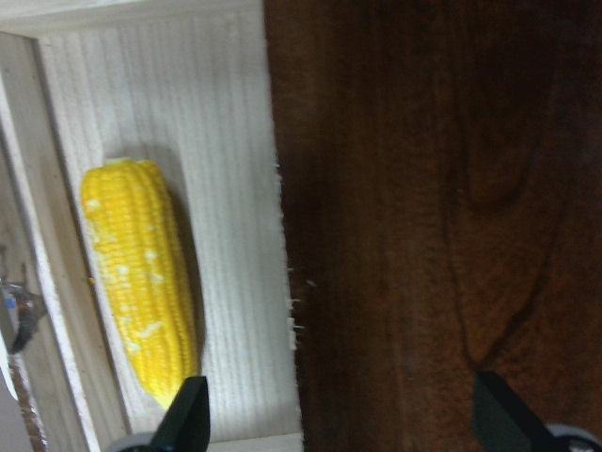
- the point at (x=515, y=335) camera range: 0.236 metres.
- the point at (x=140, y=407) depth value: 0.340 metres.
- lens-to-point at (x=468, y=217) distance: 0.218 metres.
- front-most of the point at (x=372, y=219), the point at (x=587, y=436): The point at (x=372, y=219).
